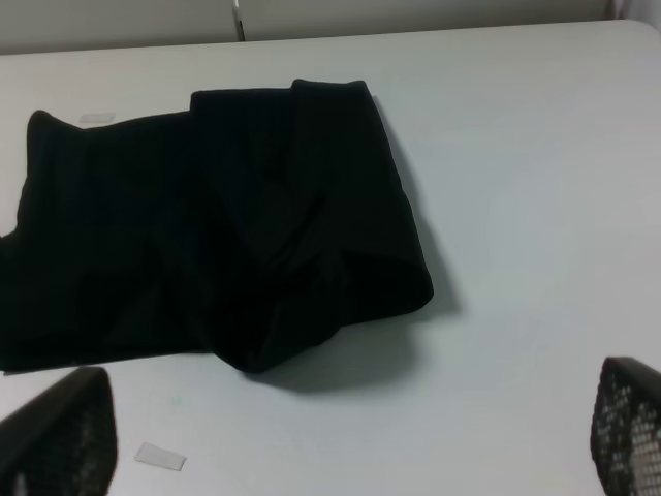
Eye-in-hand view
fingers to the black cloth @ column 240, row 226 how far
I need it in metres.
0.354
